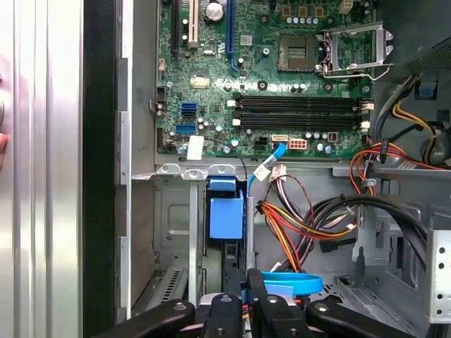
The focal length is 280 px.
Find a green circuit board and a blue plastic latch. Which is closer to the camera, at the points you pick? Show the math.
Green circuit board: pixel (201, 75), depth ≈ 31.5 cm
Blue plastic latch: pixel (226, 210), depth ≈ 17.9 cm
Depths: 17.9 < 31.5
Closer to the camera: blue plastic latch
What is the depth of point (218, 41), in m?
0.314
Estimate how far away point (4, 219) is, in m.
0.337
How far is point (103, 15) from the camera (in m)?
0.159
